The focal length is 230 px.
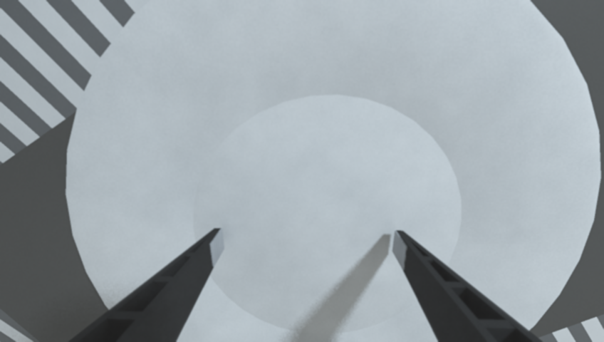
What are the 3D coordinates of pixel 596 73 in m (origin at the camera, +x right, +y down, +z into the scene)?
(0.130, -0.043, 0.102)

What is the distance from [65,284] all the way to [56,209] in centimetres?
5.0

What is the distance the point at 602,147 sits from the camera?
11.1 centimetres

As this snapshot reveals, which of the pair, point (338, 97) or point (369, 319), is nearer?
point (338, 97)

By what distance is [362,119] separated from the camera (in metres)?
0.104

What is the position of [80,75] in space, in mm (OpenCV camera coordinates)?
(-100, -43, 104)

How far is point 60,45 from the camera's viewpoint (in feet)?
0.331

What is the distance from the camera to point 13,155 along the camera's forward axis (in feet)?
0.376

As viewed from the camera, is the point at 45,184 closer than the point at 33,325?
Yes

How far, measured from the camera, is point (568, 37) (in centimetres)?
9.8

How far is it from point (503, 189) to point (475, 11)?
0.077 meters

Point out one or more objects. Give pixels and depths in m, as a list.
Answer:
- plate (334, 160): 0.110 m

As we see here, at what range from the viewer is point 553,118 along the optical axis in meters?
0.094

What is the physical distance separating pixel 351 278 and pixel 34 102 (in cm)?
18.0

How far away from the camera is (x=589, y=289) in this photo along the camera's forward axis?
0.444 ft

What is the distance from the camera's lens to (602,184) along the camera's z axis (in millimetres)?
117

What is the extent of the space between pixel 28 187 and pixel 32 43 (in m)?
0.071

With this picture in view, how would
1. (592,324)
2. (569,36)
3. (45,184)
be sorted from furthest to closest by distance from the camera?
(592,324) > (45,184) > (569,36)
